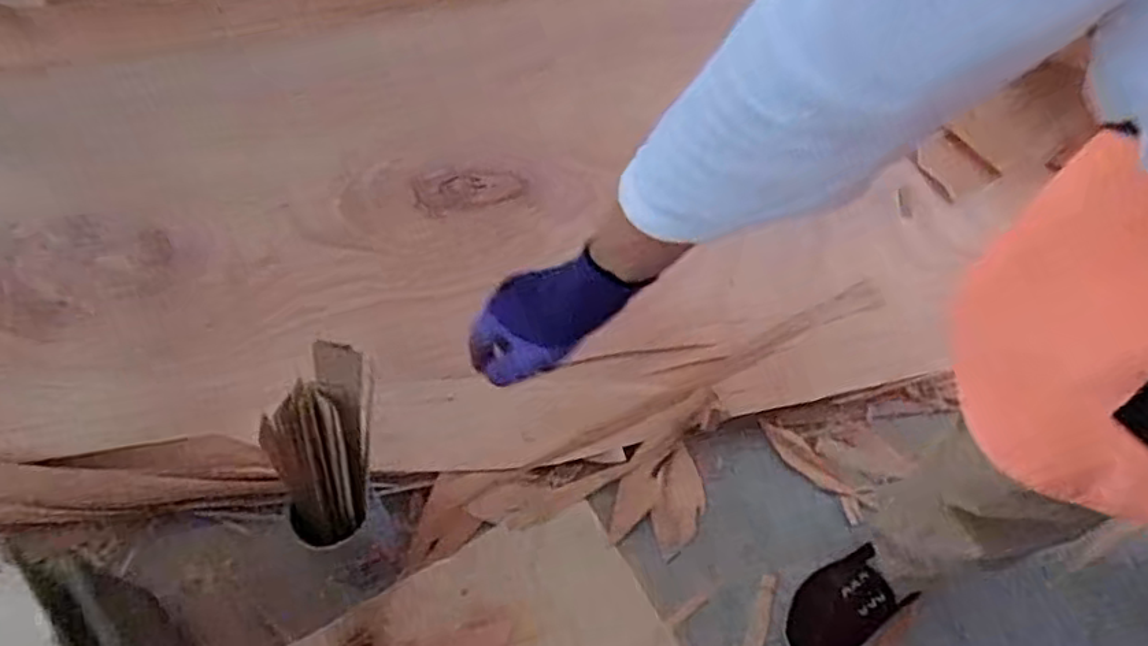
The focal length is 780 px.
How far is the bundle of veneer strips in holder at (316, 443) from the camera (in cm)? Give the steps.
Edge pixels: (321, 340), (313, 546)
Actual size ≈ 22.1 cm
Apparent size = √((321 - 313)² + (546 - 340)²) = 206 px
Depth = focal length × actual size / apparent size = 780 × 22.1 / 206 = 83.7 cm
